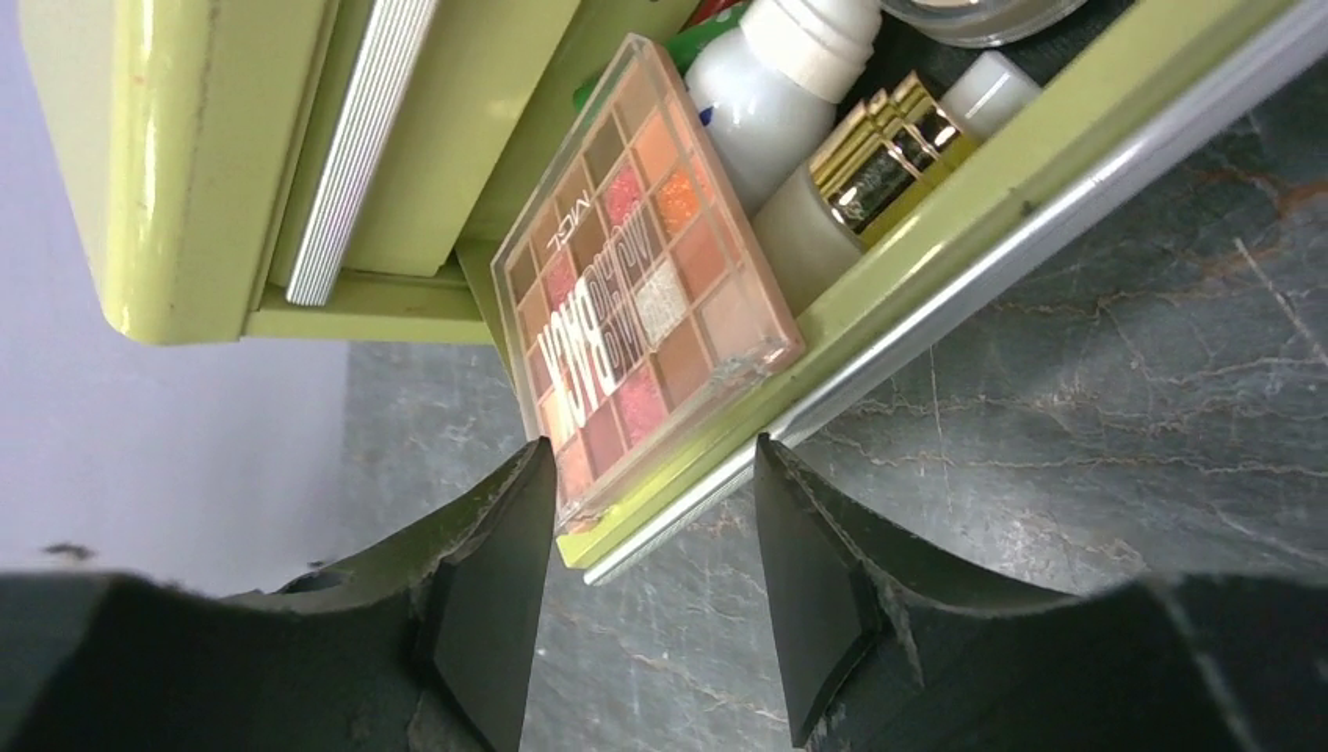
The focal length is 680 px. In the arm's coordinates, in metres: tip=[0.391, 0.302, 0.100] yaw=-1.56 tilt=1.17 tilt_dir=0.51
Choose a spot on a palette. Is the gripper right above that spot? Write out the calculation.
Palette: at (647, 321)
Going straight down, the gripper lands at: (728, 450)
Gap right in the picture ≈ -0.021 m
Gap up in the picture ≈ 0.033 m
Picture right, in the arm's axes = (cos(yaw), sin(yaw)) = (cos(-1.56), sin(-1.56)) = (0.011, -1.000)
Picture up, in the arm's axes = (-sin(yaw), cos(yaw)) = (1.000, 0.011)
Move = gap right * picture right + gap up * picture up = -0.021 * (0.011, -1.000) + 0.033 * (1.000, 0.011) = (0.033, 0.021) m
Goal = tip + move = (0.391, 0.302) + (0.033, 0.021) = (0.424, 0.323) m
Distance to move = sqrt(0.033^2 + 0.021^2) = 0.039 m
Lined up (within 0.02 m)? 0.039 >= 0.02, so no
